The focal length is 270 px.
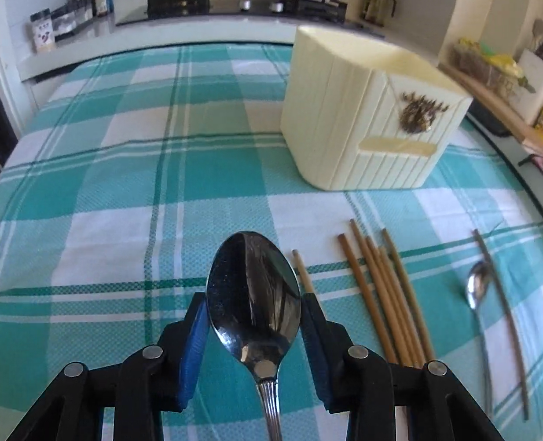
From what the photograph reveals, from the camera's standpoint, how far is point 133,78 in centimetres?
37.1

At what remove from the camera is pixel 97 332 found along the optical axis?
142 mm

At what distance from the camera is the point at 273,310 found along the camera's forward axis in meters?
0.097

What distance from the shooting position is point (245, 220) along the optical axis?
0.217 meters

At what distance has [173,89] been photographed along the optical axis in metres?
0.347

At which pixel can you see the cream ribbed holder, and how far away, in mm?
[368, 117], 189 mm

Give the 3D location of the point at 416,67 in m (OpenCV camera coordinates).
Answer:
(0.173, -0.180, 0.250)

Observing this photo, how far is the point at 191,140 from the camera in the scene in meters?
0.274

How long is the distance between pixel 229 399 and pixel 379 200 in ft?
0.723

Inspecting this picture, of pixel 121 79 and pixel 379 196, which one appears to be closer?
pixel 379 196

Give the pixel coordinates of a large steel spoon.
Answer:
(256, 297)

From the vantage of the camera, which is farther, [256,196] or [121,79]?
[121,79]

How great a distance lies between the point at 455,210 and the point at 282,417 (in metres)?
0.287

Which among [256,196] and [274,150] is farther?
[274,150]

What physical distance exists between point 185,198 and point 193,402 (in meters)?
0.160

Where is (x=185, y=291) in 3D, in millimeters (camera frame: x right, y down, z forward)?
(-58, 48, 173)

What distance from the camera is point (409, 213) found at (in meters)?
0.255

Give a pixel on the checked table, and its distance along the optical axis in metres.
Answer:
(122,203), 0.210 metres

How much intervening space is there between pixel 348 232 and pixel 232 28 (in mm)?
521

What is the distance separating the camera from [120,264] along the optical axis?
0.577 feet
